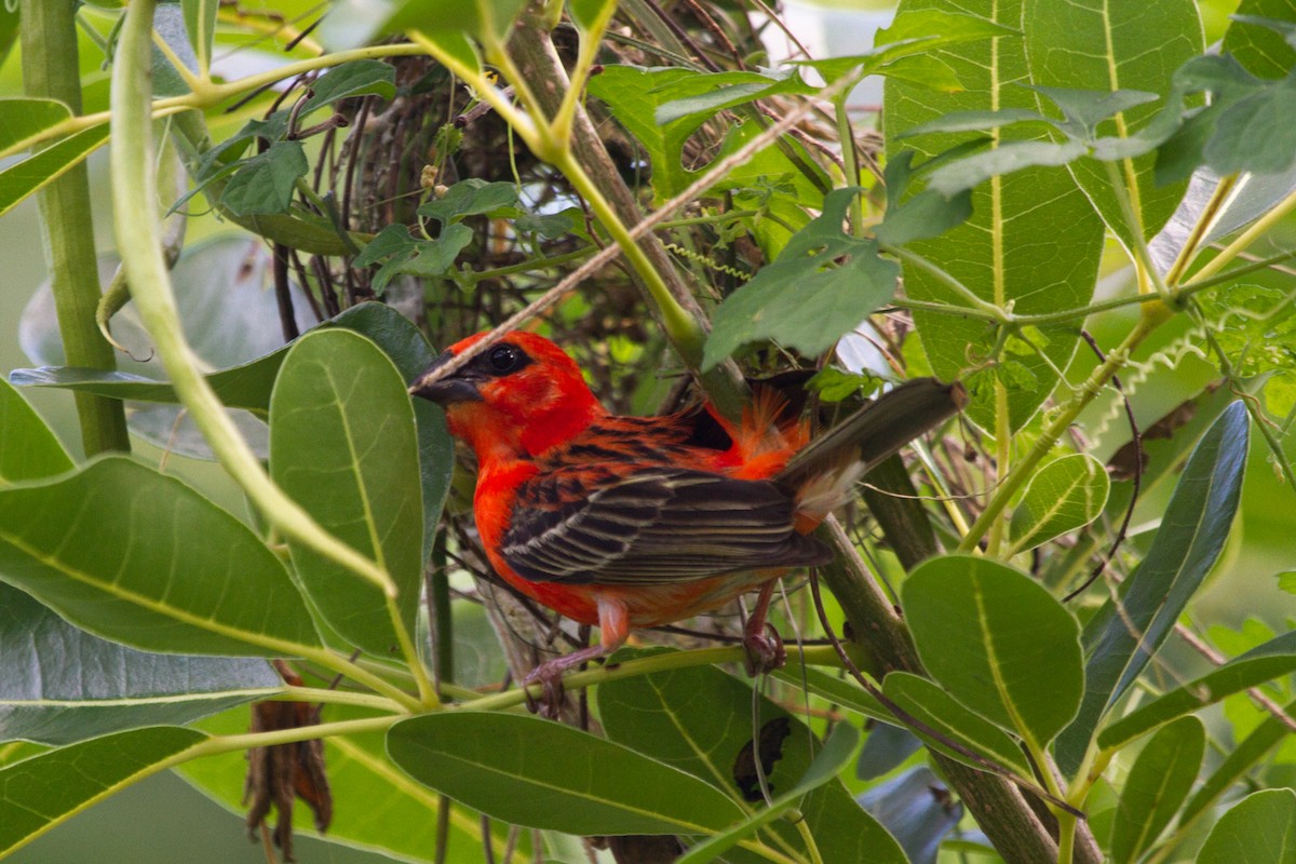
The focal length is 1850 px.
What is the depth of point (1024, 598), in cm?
30.3
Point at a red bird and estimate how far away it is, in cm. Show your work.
Pixel: (650, 491)
Edges: (480, 480), (950, 414)
Size in pixels = sqrt((950 - 480)^2 + (480 - 414)^2) = 475 px
Real size ≈ 10.6 cm
Distance from the camera = focal length * real size / size in pixels = 1850 * 10.6 / 475 = 41.3 cm
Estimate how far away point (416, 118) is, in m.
0.43
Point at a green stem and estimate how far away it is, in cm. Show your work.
Pixel: (1054, 432)
Edges: (960, 551), (1149, 318)
Size in pixels = sqrt((1149 - 960)^2 + (551 - 318)^2) = 300 px
Real size ≈ 5.4 cm
Distance from the camera = focal length * real size / size in pixels = 1850 * 5.4 / 300 = 33.3 cm
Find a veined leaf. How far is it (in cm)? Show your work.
Pixel: (1160, 578)
Edges: (1062, 767), (1245, 409)
Size in pixels = sqrt((1245 - 1062)^2 + (767 - 409)^2) = 402 px
Real size ≈ 7.7 cm
Distance from the camera = focal length * real size / size in pixels = 1850 * 7.7 / 402 = 35.4 cm
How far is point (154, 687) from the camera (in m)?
0.36
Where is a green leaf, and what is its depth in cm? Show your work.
Pixel: (267, 369)
Edges: (14, 374), (439, 408)
Size in pixels = sqrt((439 - 14)^2 + (408 - 374)^2) = 426 px
Real size ≈ 8.4 cm
Distance from the camera = focal length * real size / size in pixels = 1850 * 8.4 / 426 = 36.5 cm
